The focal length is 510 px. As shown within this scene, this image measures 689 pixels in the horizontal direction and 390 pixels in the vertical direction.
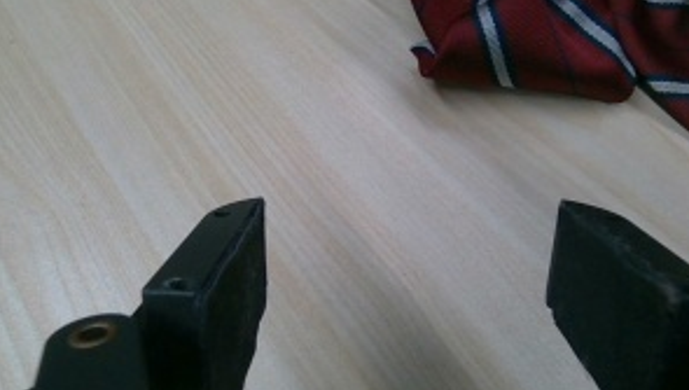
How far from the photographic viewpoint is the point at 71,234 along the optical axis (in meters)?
0.16

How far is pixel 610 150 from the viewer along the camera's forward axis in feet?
0.51

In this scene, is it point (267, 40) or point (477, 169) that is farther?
point (267, 40)

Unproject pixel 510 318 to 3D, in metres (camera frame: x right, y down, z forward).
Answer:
(0.045, 0.034, 0.137)

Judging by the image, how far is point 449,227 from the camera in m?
0.15

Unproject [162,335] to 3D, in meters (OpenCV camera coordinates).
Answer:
(-0.024, 0.018, 0.067)

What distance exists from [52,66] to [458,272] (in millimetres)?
162

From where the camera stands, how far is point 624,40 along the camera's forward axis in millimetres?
157

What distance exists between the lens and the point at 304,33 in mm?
185

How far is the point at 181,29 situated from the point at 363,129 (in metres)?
0.08

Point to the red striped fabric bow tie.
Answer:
[610,15]

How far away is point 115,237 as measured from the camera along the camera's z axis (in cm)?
15.8

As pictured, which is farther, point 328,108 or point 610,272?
point 328,108

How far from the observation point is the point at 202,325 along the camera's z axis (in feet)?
0.22

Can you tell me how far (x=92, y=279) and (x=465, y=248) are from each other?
0.11 m

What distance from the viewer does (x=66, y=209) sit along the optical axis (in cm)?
16.3

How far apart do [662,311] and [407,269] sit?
83 mm
